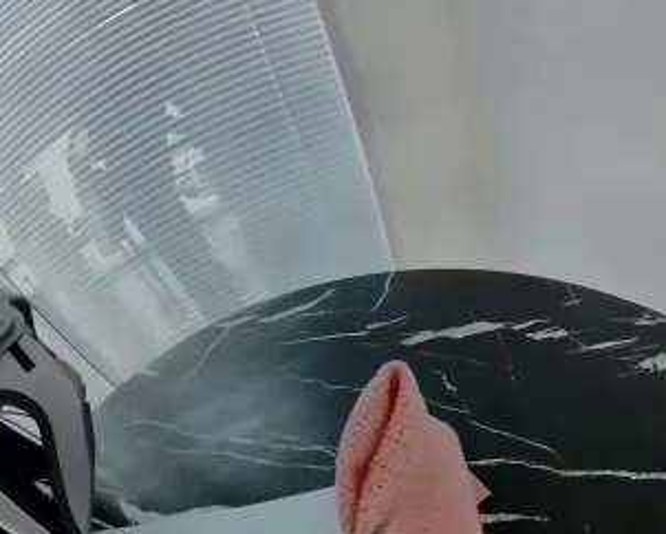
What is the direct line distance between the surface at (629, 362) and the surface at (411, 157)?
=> 0.841 m.
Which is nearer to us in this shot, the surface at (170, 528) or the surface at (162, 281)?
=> The surface at (170, 528).
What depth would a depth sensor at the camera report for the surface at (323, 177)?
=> 0.919 m.
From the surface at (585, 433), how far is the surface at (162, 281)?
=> 1.033 m.
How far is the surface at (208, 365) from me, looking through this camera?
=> 0.334 m.
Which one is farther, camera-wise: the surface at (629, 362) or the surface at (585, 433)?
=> The surface at (629, 362).
